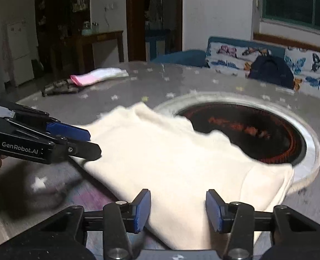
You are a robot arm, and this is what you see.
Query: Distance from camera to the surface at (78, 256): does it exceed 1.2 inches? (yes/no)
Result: Yes
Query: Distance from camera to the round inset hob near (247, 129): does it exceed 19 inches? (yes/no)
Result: No
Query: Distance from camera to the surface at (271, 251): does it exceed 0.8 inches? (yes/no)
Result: Yes
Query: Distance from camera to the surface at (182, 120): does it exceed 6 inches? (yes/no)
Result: Yes
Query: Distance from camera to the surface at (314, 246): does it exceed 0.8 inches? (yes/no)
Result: Yes
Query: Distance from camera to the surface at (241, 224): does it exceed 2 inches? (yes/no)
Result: Yes
